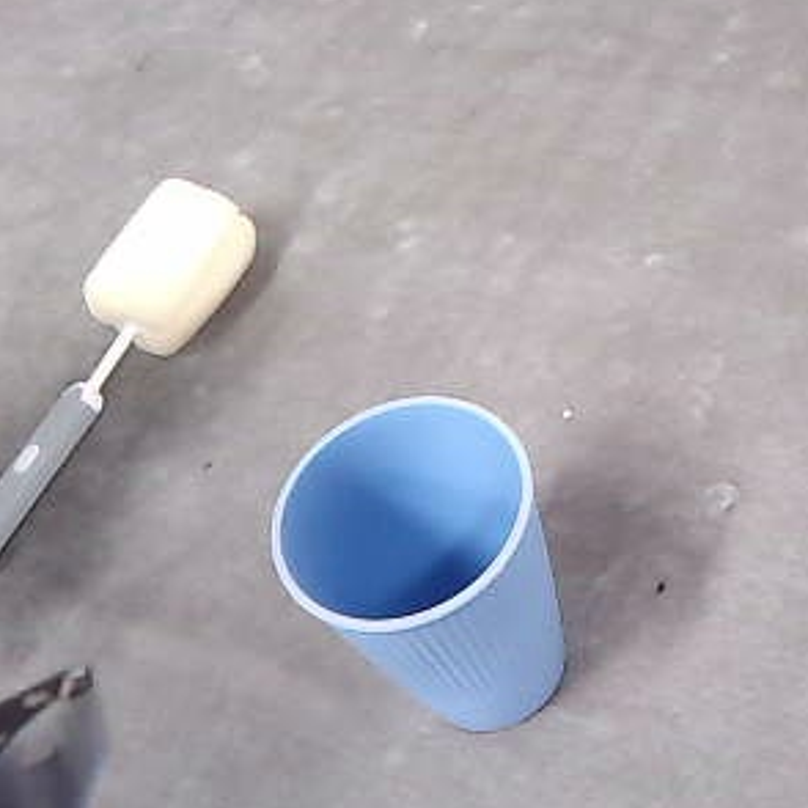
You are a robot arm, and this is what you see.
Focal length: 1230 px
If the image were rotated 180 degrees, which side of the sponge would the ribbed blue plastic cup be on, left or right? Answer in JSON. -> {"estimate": "left"}
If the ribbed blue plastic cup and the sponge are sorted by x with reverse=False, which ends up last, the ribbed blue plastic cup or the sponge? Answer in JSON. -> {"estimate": "the ribbed blue plastic cup"}
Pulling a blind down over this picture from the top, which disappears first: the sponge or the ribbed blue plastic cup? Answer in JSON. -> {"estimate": "the sponge"}
